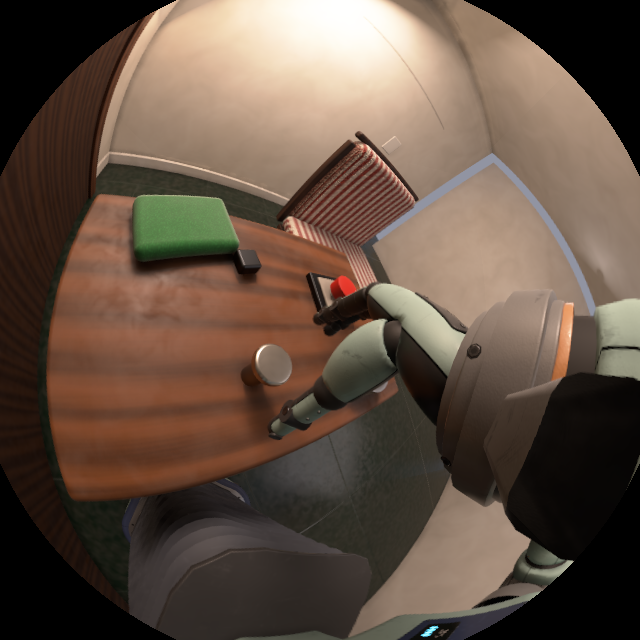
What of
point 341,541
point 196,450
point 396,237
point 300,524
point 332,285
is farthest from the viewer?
point 396,237

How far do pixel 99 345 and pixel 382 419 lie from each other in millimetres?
1885

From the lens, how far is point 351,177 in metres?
0.909

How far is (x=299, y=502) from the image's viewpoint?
85.8 cm

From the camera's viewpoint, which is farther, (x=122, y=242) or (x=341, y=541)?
(x=341, y=541)

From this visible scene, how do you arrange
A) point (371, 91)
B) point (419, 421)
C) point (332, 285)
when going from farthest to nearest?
point (419, 421), point (371, 91), point (332, 285)

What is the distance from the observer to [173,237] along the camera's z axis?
205 millimetres

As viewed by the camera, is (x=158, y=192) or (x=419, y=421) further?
(x=419, y=421)

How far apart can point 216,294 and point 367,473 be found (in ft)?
5.315

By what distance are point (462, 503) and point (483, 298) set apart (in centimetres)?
264.0

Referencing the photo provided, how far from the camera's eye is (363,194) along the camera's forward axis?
3.427 ft

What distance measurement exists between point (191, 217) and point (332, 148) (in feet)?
6.453

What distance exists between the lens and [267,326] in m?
0.290

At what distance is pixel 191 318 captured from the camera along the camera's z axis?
0.216 metres

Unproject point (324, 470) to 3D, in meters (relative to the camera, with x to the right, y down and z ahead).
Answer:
(0.027, 0.919, 1.064)

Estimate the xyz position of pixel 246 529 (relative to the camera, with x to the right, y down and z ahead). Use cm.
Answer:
(-11.3, 32.1, 19.5)

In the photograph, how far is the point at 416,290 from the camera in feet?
9.568

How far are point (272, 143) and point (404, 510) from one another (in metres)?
3.491

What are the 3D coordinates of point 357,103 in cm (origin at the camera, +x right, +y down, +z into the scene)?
(31.4, -181.1, 107.9)

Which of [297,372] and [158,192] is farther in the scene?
[158,192]

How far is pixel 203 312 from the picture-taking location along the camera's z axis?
0.231m

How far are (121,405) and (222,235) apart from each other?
0.249 m

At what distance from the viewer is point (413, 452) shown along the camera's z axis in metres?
1.743
